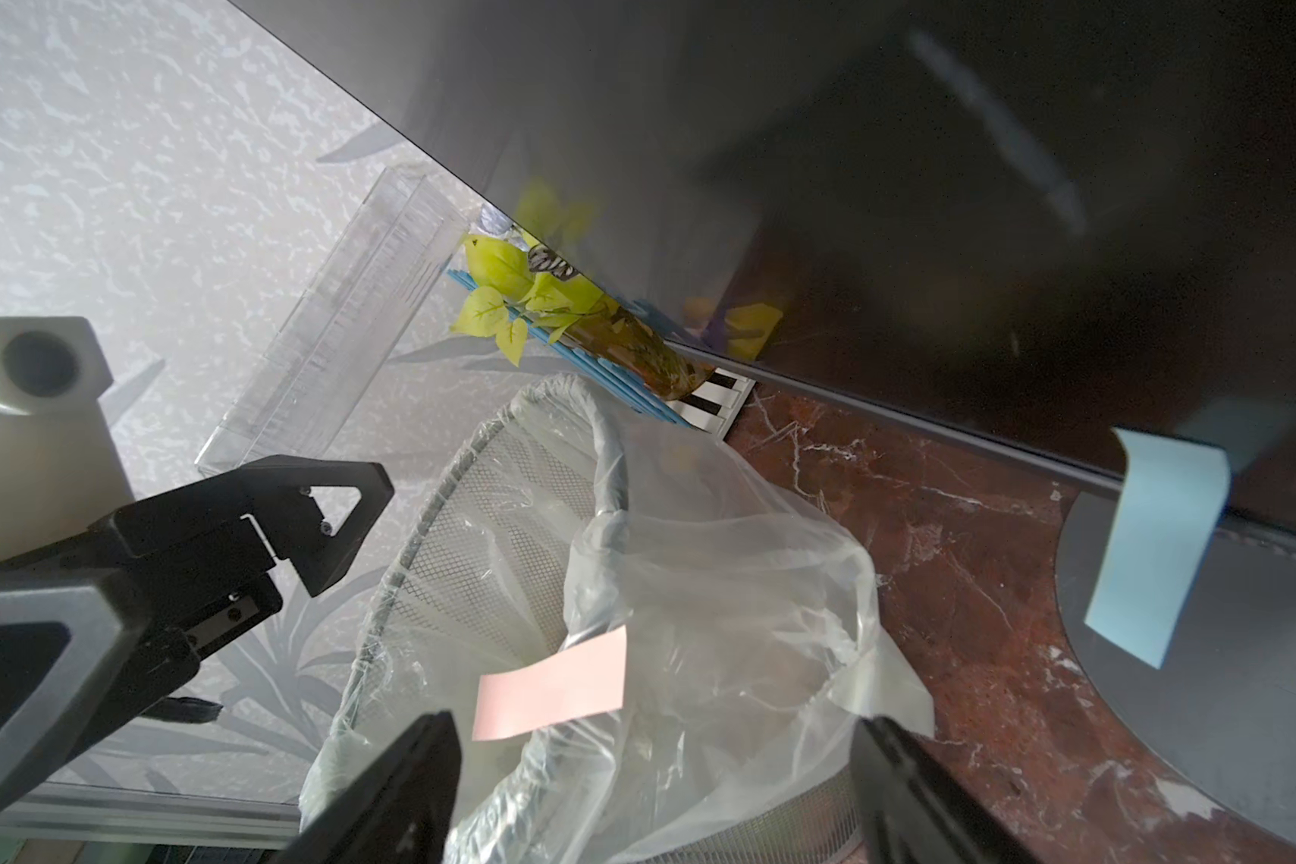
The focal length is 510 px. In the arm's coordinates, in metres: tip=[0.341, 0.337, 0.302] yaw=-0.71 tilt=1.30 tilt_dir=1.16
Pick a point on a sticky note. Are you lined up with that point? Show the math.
Sticky note: at (1175, 488)
Going straight down, the gripper lands at: (1079, 851)
Error right in the picture ≈ 0.091 m
Error up in the picture ≈ 0.052 m
Picture right, in the arm's axes = (cos(yaw), sin(yaw)) = (cos(-0.71), sin(-0.71)) = (0.758, -0.652)
Picture up, in the arm's axes = (-sin(yaw), cos(yaw)) = (0.652, 0.758)
Move = error right × picture right + error up × picture up = 0.091 × (0.758, -0.652) + 0.052 × (0.652, 0.758) = (0.103, -0.020) m
Target = tip + move = (0.341, 0.337) + (0.103, -0.020) = (0.444, 0.317) m
Distance to move = √(0.103² + (-0.020)²) = 0.105 m
Lined up (within 0.02 m)? 0.105 ≥ 0.02, so no
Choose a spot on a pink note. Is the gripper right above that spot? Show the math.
Pink note: at (572, 684)
Going straight down, the gripper lands at: (1079, 851)
Error right in the picture ≈ -0.059 m
Error up in the picture ≈ 0.026 m
Picture right, in the arm's axes = (cos(yaw), sin(yaw)) = (cos(-0.71), sin(-0.71)) = (0.758, -0.652)
Picture up, in the arm's axes = (-sin(yaw), cos(yaw)) = (0.652, 0.758)
Move = error right × picture right + error up × picture up = -0.059 × (0.758, -0.652) + 0.026 × (0.652, 0.758) = (-0.028, 0.058) m
Target = tip + move = (0.341, 0.337) + (-0.028, 0.058) = (0.313, 0.395) m
Distance to move = √((-0.028)² + 0.058²) = 0.064 m
Lined up (within 0.02 m)? 0.064 ≥ 0.02, so no
